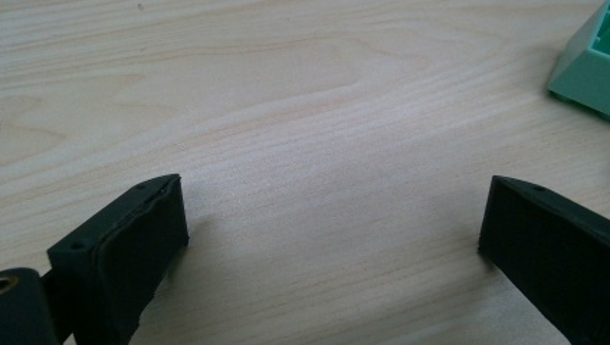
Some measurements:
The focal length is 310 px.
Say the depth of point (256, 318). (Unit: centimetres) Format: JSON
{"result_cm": 8.7}

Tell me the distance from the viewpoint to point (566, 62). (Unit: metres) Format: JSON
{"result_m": 0.113}

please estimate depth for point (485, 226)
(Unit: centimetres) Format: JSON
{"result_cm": 8.6}

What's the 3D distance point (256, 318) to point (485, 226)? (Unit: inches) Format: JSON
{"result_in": 2.7}

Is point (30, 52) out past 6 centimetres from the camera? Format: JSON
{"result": true}

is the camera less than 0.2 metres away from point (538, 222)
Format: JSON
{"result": true}

